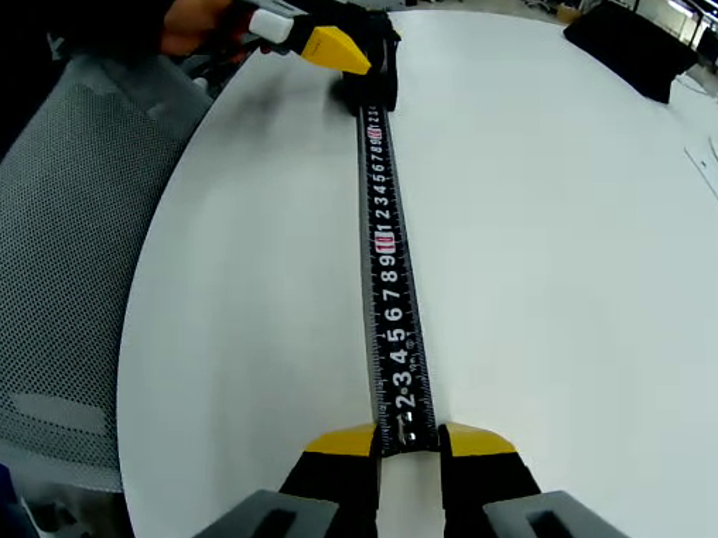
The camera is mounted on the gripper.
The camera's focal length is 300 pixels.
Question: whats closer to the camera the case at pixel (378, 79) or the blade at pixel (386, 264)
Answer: blade

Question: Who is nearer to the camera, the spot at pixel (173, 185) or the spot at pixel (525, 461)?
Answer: spot at pixel (525, 461)

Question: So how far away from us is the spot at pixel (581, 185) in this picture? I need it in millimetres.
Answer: 166

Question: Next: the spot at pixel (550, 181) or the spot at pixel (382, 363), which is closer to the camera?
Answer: spot at pixel (382, 363)

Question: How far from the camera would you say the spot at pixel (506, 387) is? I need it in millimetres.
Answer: 120

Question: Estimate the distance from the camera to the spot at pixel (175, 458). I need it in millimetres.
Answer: 128

